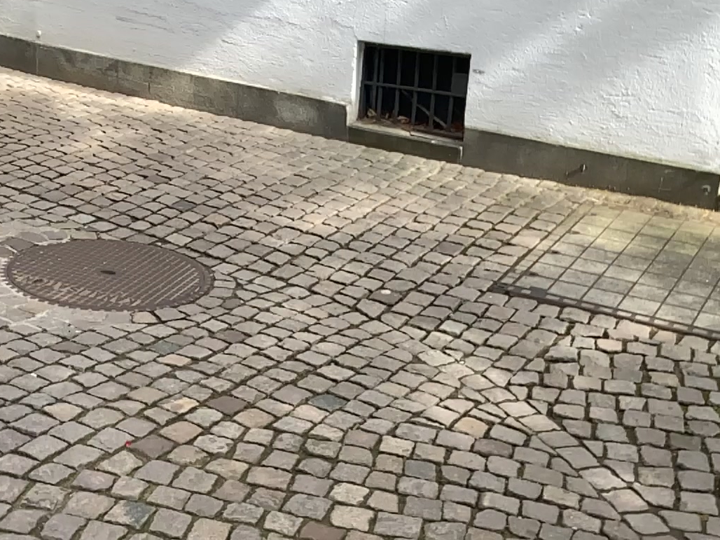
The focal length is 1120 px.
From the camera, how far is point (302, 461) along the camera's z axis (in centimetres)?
280

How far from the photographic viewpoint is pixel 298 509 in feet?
8.49

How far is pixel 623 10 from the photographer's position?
4.84m

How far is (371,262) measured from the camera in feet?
13.9

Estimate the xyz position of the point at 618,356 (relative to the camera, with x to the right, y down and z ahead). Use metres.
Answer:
(0.82, 0.28, 3.57)

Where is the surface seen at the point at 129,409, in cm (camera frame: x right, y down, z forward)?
(-62, 37, 297)

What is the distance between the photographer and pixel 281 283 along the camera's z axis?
399 centimetres

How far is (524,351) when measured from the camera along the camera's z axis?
3577mm

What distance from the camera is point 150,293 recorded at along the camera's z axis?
12.4ft

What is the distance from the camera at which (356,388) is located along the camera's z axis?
325 cm

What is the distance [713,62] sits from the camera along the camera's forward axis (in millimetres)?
4755

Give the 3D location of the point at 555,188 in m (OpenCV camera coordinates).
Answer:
(0.87, -0.36, 5.01)
